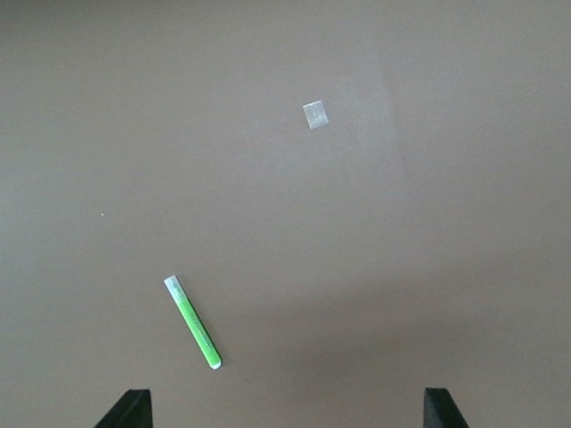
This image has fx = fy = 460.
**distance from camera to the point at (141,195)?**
599 mm.

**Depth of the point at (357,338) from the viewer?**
571 mm.

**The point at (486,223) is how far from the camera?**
541 mm.

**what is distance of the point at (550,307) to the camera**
536 mm.

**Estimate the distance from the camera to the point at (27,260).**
627 mm.

